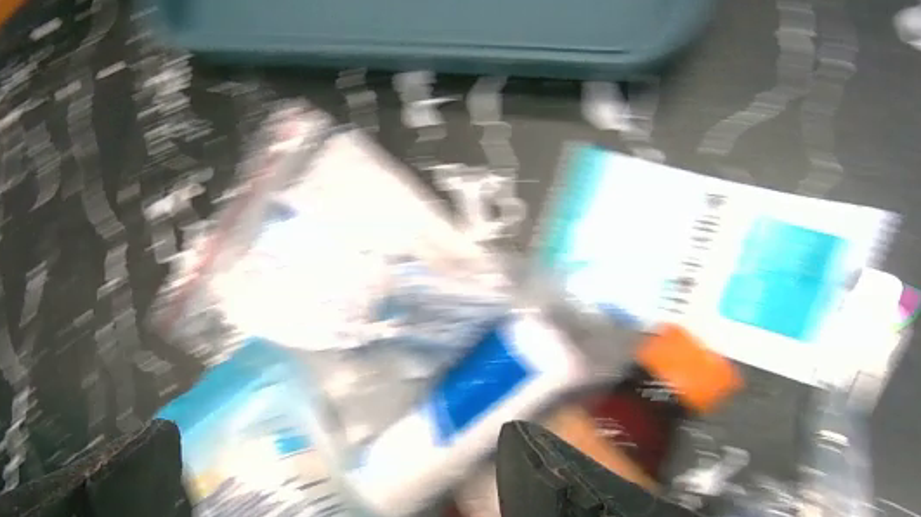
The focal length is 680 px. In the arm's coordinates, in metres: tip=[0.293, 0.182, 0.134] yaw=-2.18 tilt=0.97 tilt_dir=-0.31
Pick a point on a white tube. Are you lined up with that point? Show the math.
White tube: at (469, 389)
Spot straight below the gripper: (430, 416)
Error right in the image ≈ 0.013 m
Error up in the image ≈ 0.009 m
Image right, in the arm's axes = (cos(yaw), sin(yaw)) = (cos(-2.18), sin(-2.18)) = (-0.572, -0.820)
Image up, in the arm's axes = (-sin(yaw), cos(yaw)) = (0.820, -0.572)
Move = error right * image right + error up * image up = 0.013 * (-0.572, -0.820) + 0.009 * (0.820, -0.572) = (0.000, -0.016) m
Target = tip + move = (0.293, 0.182) + (0.000, -0.016) = (0.293, 0.166) m
Distance to move = sqrt(0.000^2 + (-0.016)^2) = 0.016 m
Lined up (within 0.02 m)? 0.016 < 0.02, so yes
